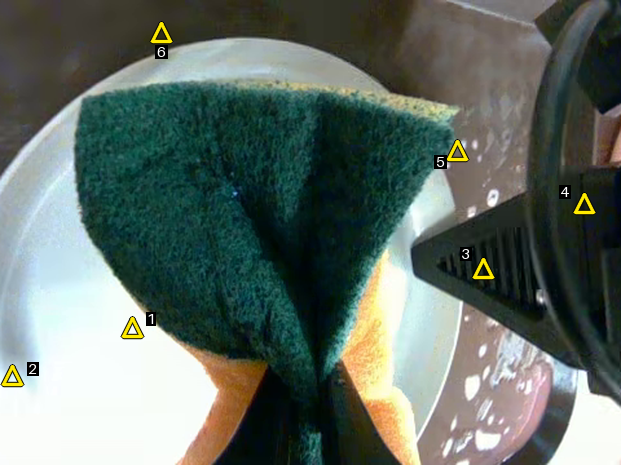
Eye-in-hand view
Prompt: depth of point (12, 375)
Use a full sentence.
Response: From where the picture was taken, point (12, 375) is about 4.6 inches away.

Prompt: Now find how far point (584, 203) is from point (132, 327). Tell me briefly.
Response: The 3D distance between point (132, 327) and point (584, 203) comes to 5.8 inches.

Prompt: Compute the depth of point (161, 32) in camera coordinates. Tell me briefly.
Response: Point (161, 32) lies at roughly 5.2 inches from the camera.

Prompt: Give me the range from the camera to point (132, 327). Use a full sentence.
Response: From the viewpoint of this photo, point (132, 327) is 5.3 inches away.

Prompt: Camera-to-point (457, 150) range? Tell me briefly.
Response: The camera depth at point (457, 150) is 8.5 inches.

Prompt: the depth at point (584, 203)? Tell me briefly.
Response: The z-distance from the camera to point (584, 203) is 5.1 inches.

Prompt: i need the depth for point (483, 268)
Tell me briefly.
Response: Judging by eye, point (483, 268) is 6.6 inches from the camera.

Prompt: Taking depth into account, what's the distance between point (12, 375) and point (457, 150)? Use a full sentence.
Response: A string stretched from point (12, 375) to point (457, 150) would measure 8.1 inches.

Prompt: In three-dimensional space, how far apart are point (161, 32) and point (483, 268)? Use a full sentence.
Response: The vector from point (161, 32) to point (483, 268) has a length of 5.7 inches.

